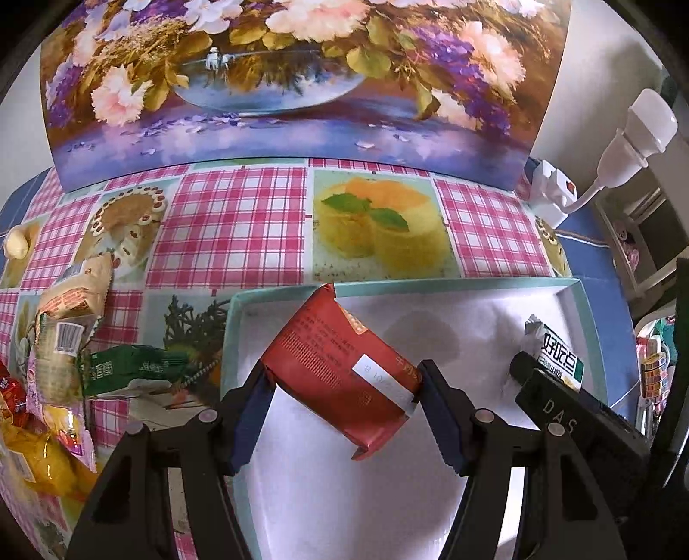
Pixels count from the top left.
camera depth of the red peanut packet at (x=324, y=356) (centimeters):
10.1
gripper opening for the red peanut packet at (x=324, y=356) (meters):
0.039
